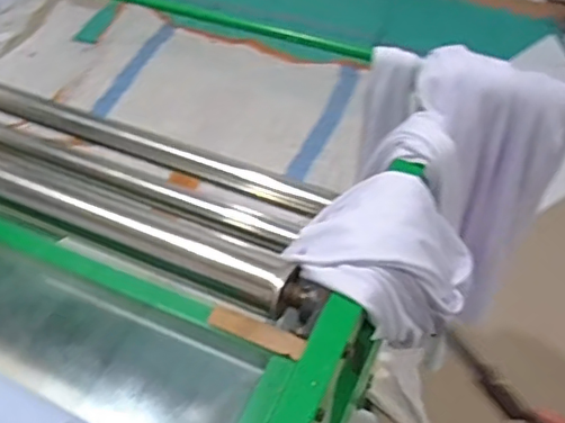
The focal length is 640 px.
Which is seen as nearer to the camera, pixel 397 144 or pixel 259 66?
pixel 397 144

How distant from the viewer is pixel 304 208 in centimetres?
95.5

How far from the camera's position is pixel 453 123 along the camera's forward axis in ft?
2.915

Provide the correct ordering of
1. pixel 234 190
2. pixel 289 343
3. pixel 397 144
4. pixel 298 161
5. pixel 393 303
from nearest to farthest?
pixel 289 343 → pixel 393 303 → pixel 397 144 → pixel 234 190 → pixel 298 161

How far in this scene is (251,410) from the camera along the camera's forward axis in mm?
676

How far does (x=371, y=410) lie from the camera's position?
4.781 feet

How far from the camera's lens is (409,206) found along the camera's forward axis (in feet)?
2.669

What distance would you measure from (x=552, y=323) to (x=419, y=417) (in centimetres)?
101.5

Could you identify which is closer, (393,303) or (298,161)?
(393,303)

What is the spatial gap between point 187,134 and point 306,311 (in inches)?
61.86

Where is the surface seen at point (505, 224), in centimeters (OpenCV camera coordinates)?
(33.9, 2.1, 101.6)

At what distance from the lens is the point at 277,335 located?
2.322ft

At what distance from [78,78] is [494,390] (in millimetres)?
2025

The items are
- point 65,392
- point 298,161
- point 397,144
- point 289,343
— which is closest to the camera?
point 289,343

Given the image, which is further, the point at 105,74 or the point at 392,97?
the point at 105,74

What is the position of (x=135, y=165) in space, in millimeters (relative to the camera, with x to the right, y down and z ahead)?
(-237, -73, 1022)

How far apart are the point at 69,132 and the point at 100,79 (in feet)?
3.898

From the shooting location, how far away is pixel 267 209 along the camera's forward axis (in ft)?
3.168

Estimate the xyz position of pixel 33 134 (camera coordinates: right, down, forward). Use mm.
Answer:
(-428, -133, 1077)

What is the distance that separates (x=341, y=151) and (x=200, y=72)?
1.954 ft

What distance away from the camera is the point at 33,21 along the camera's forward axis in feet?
7.939

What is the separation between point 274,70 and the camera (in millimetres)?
2130

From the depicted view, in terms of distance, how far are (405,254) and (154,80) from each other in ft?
5.431
